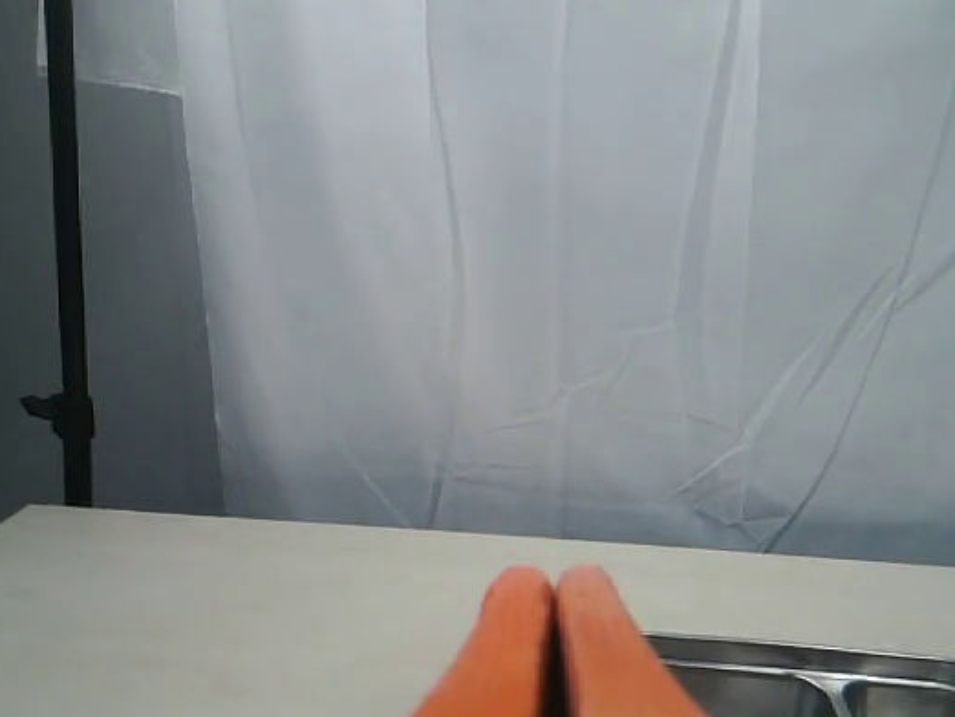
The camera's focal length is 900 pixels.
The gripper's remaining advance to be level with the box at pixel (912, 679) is 27.3 cm.
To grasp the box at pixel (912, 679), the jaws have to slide right.
